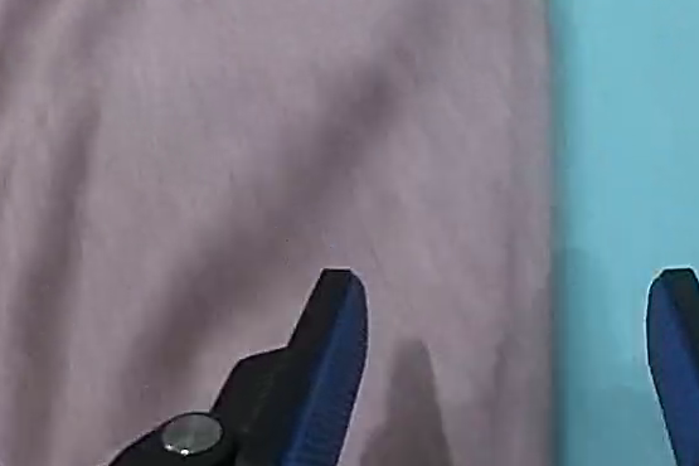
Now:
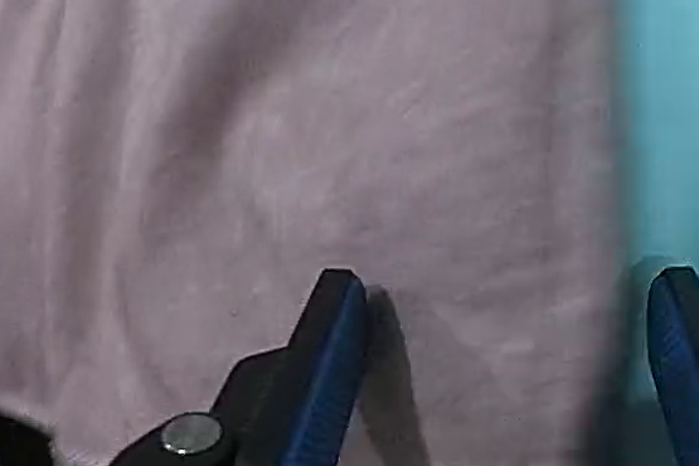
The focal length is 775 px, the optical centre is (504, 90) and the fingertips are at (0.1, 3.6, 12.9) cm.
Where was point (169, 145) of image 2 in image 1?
[124, 354]
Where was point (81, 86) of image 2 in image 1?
[24, 267]
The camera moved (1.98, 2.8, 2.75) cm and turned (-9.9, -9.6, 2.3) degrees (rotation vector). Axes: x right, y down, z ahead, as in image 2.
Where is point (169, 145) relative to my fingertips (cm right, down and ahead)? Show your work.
In image 1: (124, 354)
Lens distortion: too large to triangulate
Estimated depth ≈ 19.3 cm
Right of the camera ≈ -9.0 cm
Down from the camera ≈ 1.5 cm
Offset = (right, down, depth) − fingertips = (-9.0, 1.5, 19.3) − (0.1, 3.6, 12.9) = (-9.1, -2.1, 6.4) cm
Would the fingertips close on that exact spot? no
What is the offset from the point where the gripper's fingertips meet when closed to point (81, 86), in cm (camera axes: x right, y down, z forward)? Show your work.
In image 1: (24, 267)
Lens distortion: too large to triangulate
Estimated depth ≈ 23.2 cm
Right of the camera ≈ -14.2 cm
Down from the camera ≈ -0.1 cm
Offset = (right, down, depth) − fingertips = (-14.2, -0.1, 23.2) − (0.1, 3.6, 12.9) = (-14.3, -3.7, 10.3) cm
Would the fingertips close on that exact spot? no
